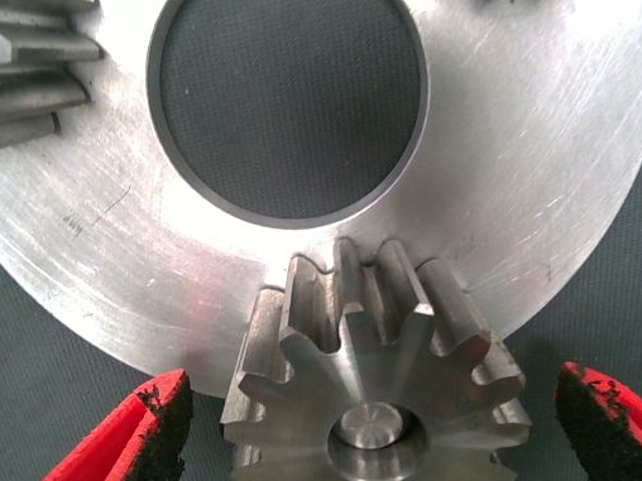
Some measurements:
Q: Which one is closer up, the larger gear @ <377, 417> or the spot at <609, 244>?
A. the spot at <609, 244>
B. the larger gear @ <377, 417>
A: B
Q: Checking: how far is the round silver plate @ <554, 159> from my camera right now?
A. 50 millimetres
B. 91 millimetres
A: B
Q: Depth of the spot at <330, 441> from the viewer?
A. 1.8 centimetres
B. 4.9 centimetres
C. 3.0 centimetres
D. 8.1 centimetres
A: D
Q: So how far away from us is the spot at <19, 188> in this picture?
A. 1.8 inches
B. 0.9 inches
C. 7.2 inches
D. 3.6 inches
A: D
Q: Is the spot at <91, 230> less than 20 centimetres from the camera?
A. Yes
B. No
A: A
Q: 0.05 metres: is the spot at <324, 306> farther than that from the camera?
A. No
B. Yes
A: B
